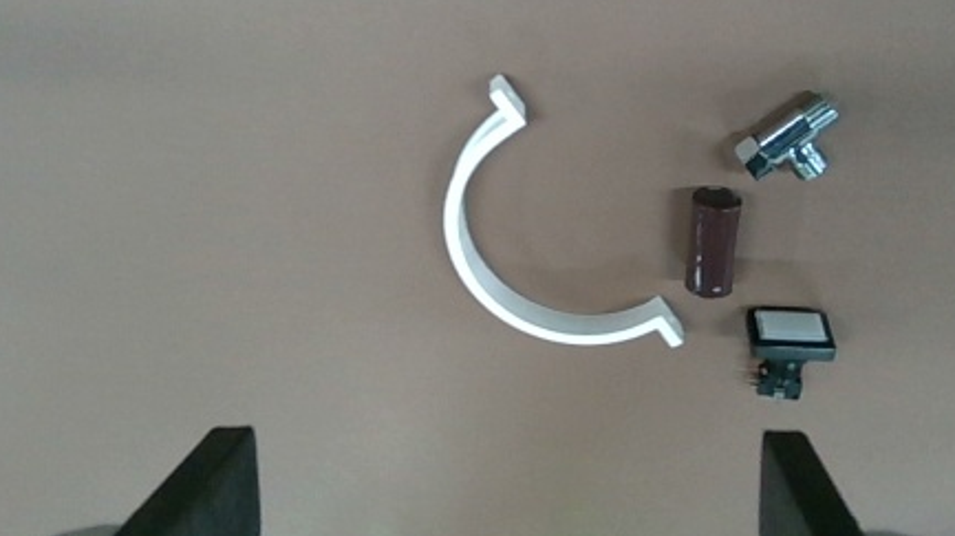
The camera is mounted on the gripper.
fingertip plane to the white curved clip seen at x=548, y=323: 368 millimeters
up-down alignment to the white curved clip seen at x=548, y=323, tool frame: down 76 millimeters
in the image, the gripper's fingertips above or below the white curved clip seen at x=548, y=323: below
